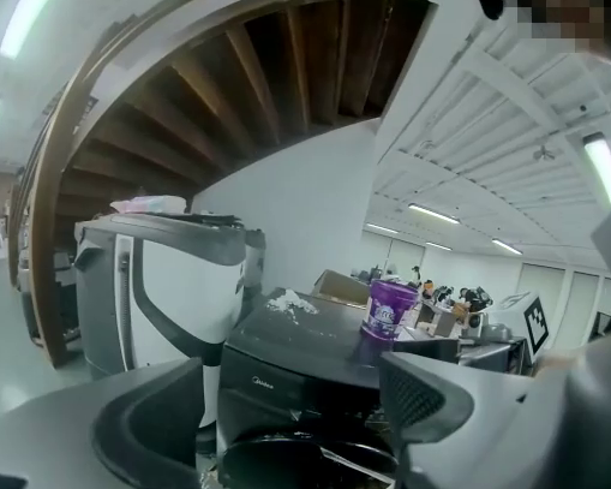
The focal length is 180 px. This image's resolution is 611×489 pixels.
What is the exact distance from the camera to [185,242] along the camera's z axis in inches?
18.83

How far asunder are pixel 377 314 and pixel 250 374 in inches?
16.20

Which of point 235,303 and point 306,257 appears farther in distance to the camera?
point 306,257

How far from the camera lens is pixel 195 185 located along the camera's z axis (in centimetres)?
163.5

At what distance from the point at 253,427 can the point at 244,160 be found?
6.241 ft

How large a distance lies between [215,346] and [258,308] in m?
0.222

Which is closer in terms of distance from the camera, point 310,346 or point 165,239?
point 310,346

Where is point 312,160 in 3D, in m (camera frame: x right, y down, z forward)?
(0.073, -0.797, 1.671)

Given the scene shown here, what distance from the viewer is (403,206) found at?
3.939 meters

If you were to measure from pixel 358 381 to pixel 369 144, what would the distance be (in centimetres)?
197.8

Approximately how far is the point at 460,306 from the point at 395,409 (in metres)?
4.939

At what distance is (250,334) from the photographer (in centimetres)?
37.7

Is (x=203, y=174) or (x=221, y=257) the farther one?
(x=203, y=174)

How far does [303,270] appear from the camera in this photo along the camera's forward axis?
169.2 cm

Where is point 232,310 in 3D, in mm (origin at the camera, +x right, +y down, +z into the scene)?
(-284, 253, 636)

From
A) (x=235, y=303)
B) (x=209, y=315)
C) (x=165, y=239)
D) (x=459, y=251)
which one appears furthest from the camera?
(x=459, y=251)

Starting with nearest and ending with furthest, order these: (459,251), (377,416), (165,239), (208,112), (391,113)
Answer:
(377,416)
(165,239)
(208,112)
(391,113)
(459,251)

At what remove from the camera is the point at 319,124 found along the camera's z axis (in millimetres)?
1619

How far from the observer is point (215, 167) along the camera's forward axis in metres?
1.527

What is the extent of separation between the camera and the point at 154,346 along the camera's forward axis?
410mm

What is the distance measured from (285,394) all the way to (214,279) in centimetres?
39.8

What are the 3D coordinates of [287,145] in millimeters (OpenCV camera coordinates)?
(-159, -938, 1640)

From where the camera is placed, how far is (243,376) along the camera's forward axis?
0.298 metres
